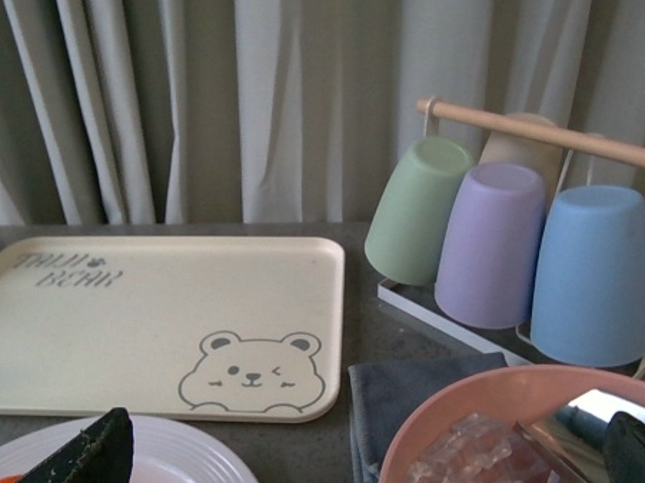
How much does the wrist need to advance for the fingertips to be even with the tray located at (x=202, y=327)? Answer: 358 millimetres
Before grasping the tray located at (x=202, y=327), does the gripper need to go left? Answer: Yes
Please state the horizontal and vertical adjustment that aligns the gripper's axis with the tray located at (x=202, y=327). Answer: Left: 118 millimetres; down: 211 millimetres
